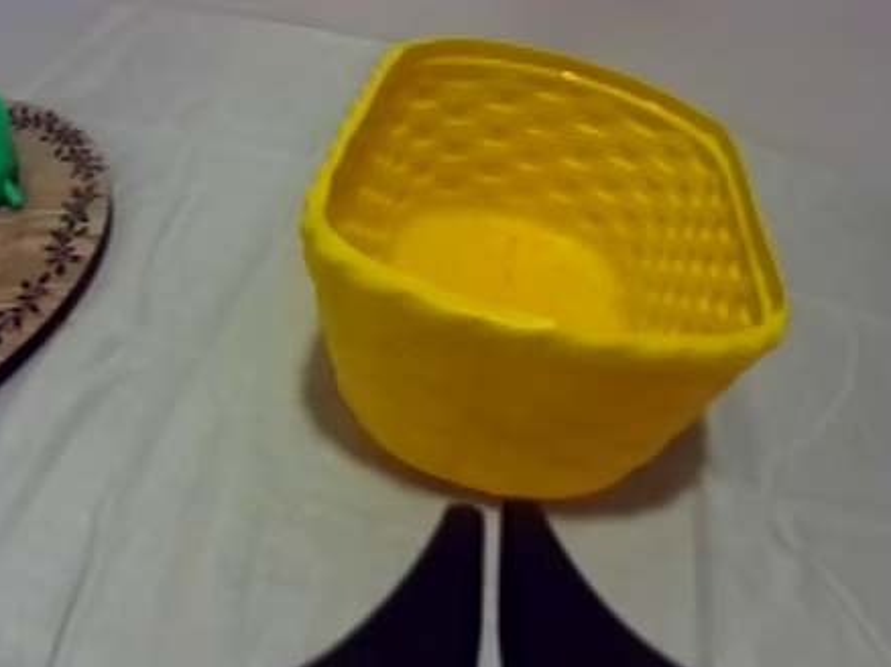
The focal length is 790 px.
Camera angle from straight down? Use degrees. 47 deg
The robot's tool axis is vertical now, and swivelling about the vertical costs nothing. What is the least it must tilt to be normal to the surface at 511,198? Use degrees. 73 deg
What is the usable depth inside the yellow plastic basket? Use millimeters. 106 mm
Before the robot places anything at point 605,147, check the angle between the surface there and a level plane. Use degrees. 83 deg
